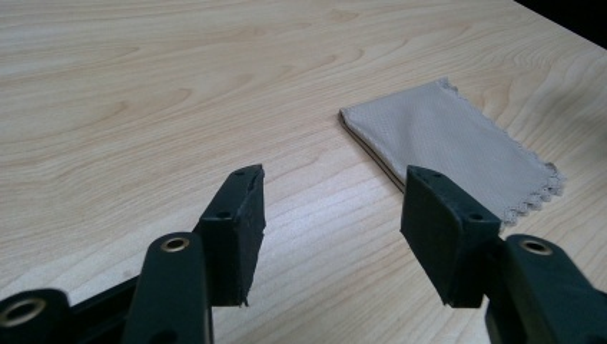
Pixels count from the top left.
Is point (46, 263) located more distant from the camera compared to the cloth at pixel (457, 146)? No.
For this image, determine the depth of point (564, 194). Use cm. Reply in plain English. The estimated depth of point (564, 194) from the camera is 21.9 centimetres.
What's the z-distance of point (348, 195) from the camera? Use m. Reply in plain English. Point (348, 195) appears at a camera distance of 0.187 metres.
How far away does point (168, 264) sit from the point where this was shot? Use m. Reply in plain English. Seen from the camera, point (168, 264) lies at a depth of 0.062 metres.
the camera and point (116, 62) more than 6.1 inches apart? Yes.
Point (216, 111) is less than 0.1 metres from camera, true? No.
